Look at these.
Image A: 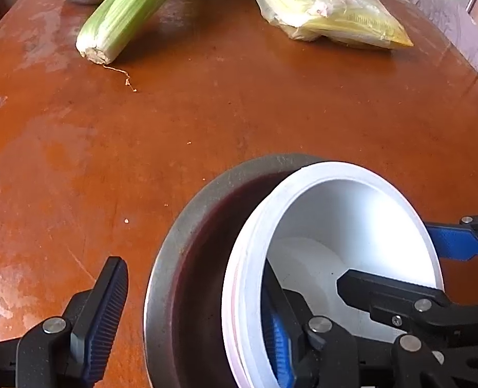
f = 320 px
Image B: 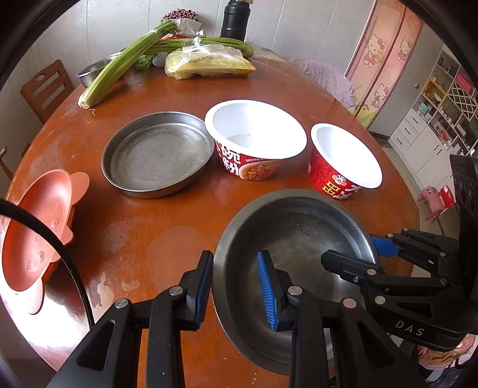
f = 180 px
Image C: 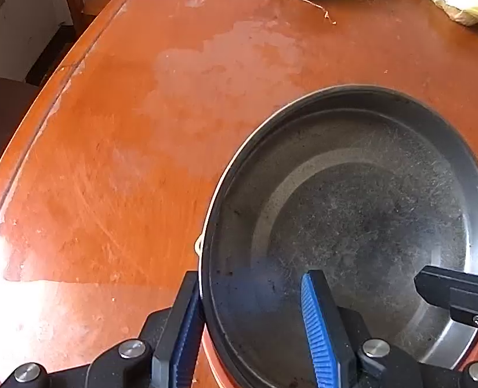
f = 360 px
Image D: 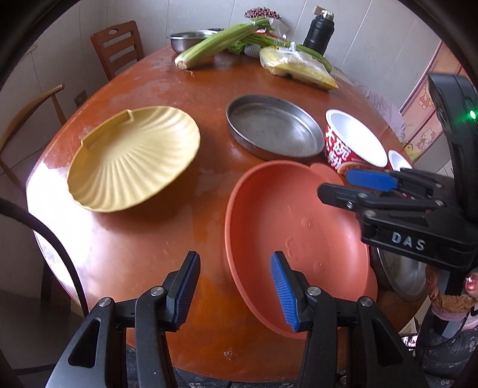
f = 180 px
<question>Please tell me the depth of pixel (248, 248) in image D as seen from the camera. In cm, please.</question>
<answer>roughly 14.1 cm</answer>
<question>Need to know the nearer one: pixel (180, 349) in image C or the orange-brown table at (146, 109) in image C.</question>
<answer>pixel (180, 349) in image C</answer>
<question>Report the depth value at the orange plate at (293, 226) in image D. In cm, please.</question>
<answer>roughly 16.4 cm</answer>
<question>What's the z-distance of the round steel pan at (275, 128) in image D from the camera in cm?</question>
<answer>roughly 23.8 cm</answer>
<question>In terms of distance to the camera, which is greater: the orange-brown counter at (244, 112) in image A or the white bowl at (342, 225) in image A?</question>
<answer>the orange-brown counter</answer>
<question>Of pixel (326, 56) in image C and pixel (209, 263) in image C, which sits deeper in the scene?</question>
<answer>pixel (326, 56) in image C</answer>
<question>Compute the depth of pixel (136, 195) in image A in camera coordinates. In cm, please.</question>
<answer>roughly 19.7 cm</answer>
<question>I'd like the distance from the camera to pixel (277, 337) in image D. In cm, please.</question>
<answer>roughly 11.9 cm</answer>
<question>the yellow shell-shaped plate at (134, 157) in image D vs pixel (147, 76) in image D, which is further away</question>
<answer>pixel (147, 76) in image D</answer>
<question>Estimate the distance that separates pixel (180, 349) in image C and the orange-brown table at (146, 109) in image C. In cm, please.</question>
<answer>roughly 17.4 cm</answer>
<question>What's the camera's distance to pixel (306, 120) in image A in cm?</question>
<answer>roughly 26.5 cm</answer>
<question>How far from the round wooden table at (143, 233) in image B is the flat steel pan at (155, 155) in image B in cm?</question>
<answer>roughly 9.9 cm</answer>
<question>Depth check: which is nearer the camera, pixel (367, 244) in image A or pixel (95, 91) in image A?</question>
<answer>pixel (367, 244) in image A</answer>
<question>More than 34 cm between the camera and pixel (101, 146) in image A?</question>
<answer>no</answer>
